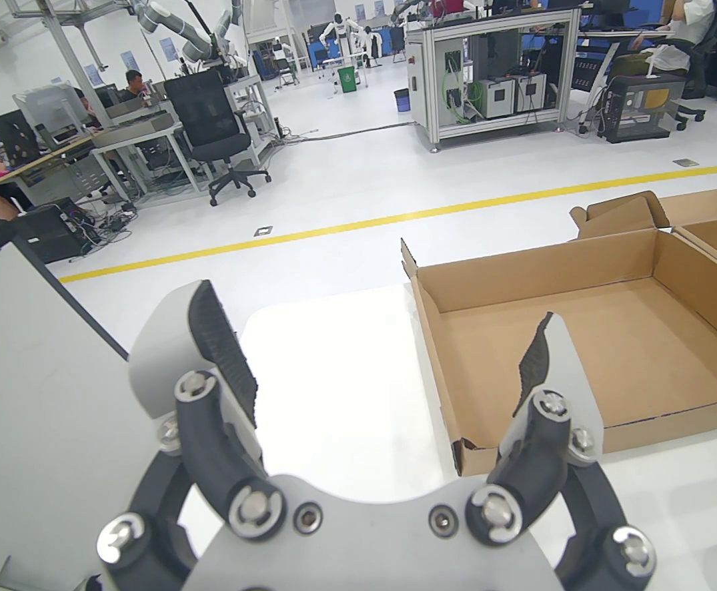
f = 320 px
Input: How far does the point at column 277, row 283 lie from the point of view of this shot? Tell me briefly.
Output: Approximately 183 centimetres.
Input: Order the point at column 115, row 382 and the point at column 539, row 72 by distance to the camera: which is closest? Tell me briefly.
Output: the point at column 115, row 382
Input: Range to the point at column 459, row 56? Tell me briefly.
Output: Estimated at 256 centimetres.
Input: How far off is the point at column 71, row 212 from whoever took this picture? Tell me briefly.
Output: Around 274 centimetres.
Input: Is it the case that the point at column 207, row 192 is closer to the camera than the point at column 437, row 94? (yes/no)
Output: No.
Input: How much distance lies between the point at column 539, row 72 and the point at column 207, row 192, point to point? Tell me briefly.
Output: Roughly 331 centimetres.
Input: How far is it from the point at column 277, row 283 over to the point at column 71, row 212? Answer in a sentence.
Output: My estimate is 232 centimetres.
